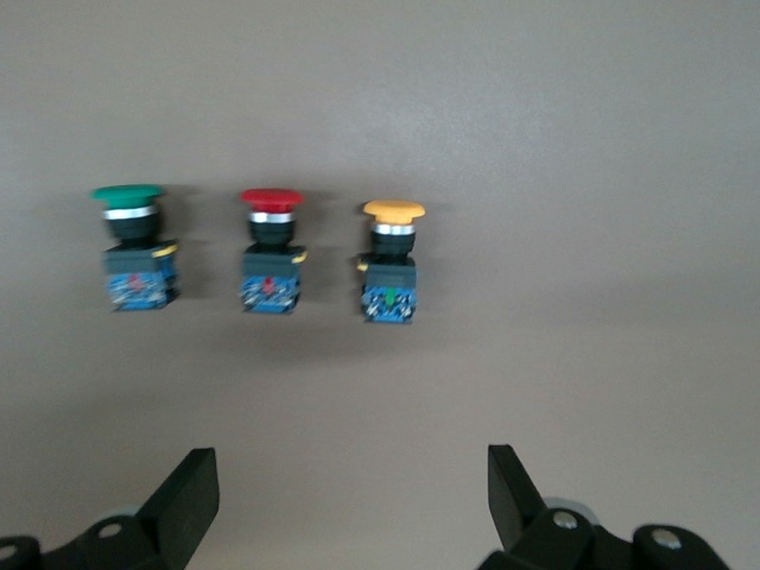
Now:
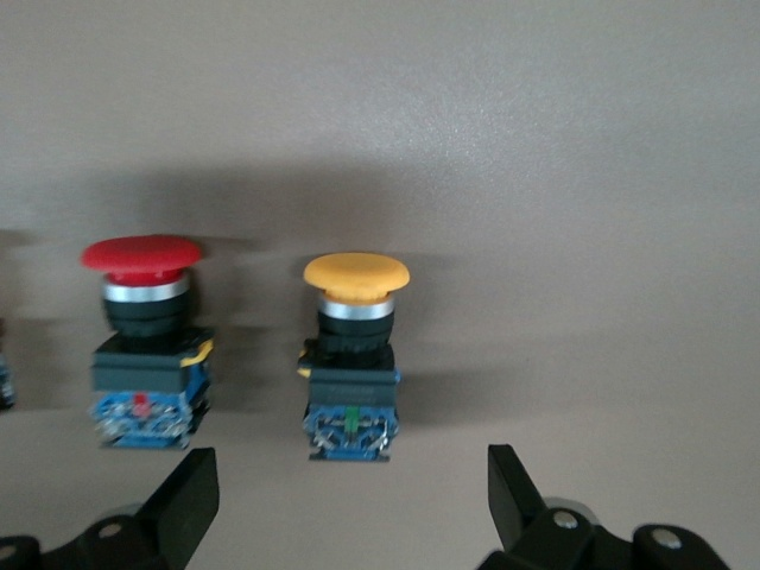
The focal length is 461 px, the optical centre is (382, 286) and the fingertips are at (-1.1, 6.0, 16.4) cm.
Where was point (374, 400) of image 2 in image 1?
[403, 284]
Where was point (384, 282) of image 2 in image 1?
[411, 211]
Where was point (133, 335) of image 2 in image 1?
[265, 242]
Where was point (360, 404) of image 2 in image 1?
[395, 286]
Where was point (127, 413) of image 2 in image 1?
[260, 290]
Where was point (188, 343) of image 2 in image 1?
[293, 252]
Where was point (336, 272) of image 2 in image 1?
[382, 206]
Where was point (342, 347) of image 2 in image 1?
[386, 251]
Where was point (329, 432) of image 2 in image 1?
[376, 305]
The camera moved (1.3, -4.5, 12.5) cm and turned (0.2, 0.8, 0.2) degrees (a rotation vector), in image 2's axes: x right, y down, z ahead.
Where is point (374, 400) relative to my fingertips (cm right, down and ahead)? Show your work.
Match in image 1: (403, 284)
Lens distortion: small
Without the rotation = (403, 284) rotated by (-0.2, -0.8, -0.2) degrees = (397, 286)
Disparity in y = 286 - 400 = -114 px
Pixels from centre = 286 - 286 = 0 px
Depth = (focal length × move down - pixels from centre × move ahead) / disparity = (461 × (-4.5) - 0 × 12.5) / (-114) = (-2074.5 - 0) / (-114) = -2074.5 / (-114) = 18.2 cm
Right of the camera = (x - centre x) × depth / focal length = (374 - 382) × 18.2 / 461 = -0.3 cm
Down from the camera = (y - centre y) × depth / focal length = (400 - 286) × 18.2 / 461 = 4.5 cm
Offset = (right, down, depth) - fingertips = (-0.3, 4.5, 18.2) - (-1.1, 6.0, 16.4) = (0.8, -1.5, 1.8) cm
Between the fingers? no
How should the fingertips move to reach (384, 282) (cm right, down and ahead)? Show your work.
Match in image 1: (411, 211)
Lens distortion: small
Without the rotation = (411, 211) rotated by (-0.2, -0.8, -0.2) degrees = (404, 213)
Disparity in y = 213 - 282 = -69 px
Pixels from centre = 213 - 286 = -73 px
Depth = (focal length × move down - pixels from centre × move ahead) / disparity = (461 × (-4.5) - (-73) × 12.5) / (-69) = (-2074.5 - (-912.5)) / (-69) = -1162 / (-69) = 16.8 cm
Right of the camera = (x - centre x) × depth / focal length = (384 - 382) × 16.8 / 461 = 0.1 cm
Down from the camera = (y - centre y) × depth / focal length = (282 - 286) × 16.8 / 461 = -0.1 cm
Offset = (right, down, depth) - fingertips = (0.1, -0.1, 16.8) - (-1.1, 6.0, 16.4) = (1.2, -6.1, 0.4) cm
Between the fingers? no
